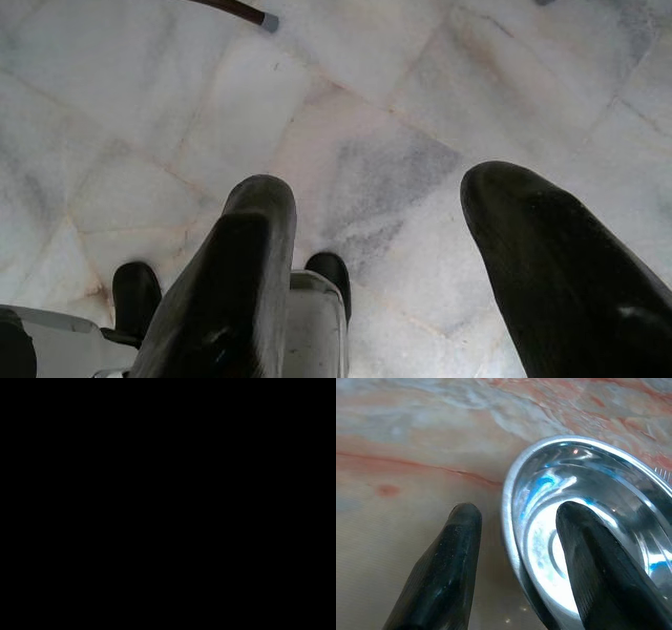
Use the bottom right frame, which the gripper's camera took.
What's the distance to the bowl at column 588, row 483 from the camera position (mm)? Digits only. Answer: 169
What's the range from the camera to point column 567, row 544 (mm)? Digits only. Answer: 90
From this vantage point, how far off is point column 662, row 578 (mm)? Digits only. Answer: 145
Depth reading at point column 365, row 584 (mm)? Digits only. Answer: 108
